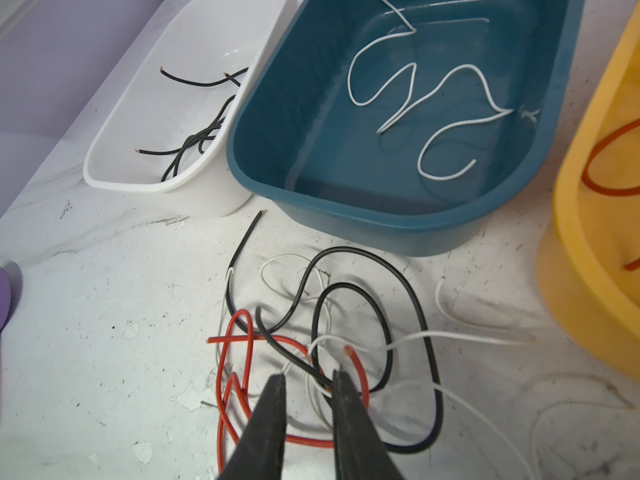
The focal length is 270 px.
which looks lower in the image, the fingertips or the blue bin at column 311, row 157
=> The fingertips
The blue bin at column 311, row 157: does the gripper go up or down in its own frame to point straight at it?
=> Up
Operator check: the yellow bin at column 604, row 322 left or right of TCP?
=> Right
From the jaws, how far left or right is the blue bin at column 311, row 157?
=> Right 0.008 meters
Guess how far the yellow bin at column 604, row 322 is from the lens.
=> About 0.083 meters
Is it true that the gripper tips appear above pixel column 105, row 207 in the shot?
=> No
